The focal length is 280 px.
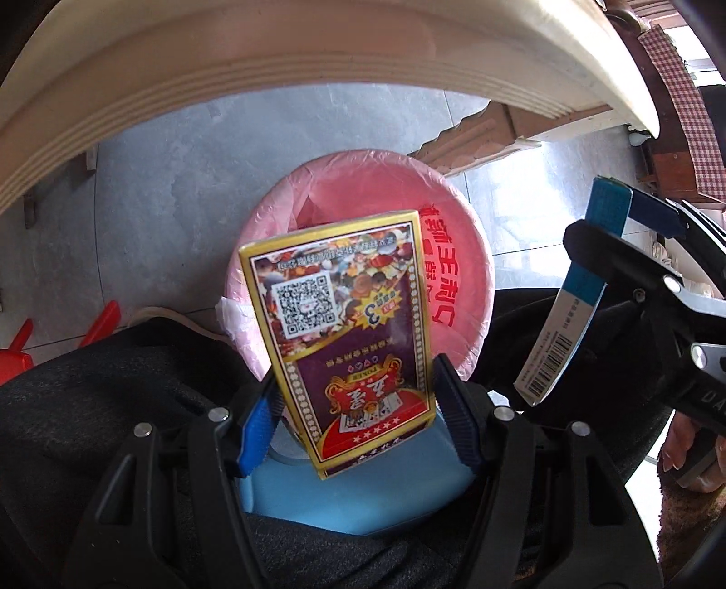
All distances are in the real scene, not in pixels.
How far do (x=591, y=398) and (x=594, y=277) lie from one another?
0.678ft

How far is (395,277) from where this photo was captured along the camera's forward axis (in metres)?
0.09

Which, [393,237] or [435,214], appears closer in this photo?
[393,237]

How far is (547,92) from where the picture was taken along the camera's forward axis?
5.38 inches

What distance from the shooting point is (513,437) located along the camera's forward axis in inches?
2.40

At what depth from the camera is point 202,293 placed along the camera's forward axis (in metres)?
0.43

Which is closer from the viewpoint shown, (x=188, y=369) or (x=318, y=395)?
(x=318, y=395)

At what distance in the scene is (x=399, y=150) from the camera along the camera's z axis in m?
0.51

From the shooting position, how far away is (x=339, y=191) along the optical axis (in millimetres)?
272

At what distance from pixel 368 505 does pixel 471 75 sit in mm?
398

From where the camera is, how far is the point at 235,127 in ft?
1.34

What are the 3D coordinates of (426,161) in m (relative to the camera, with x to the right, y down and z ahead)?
(0.113, -0.232, 0.455)

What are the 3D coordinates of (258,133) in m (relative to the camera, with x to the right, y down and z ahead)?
(-0.191, -0.288, 0.426)

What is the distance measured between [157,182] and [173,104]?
0.40 metres

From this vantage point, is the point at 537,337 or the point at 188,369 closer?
the point at 188,369

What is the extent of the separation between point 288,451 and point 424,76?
419mm

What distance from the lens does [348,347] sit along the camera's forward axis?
8.9cm

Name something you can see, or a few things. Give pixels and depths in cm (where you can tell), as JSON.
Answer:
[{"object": "gold-edged playing card box", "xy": [344, 335], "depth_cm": 8.7}, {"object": "medicine box", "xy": [571, 290], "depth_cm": 9.1}, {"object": "pink bag", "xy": [458, 281], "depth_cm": 31.1}, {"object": "red stool", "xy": [11, 366]}]
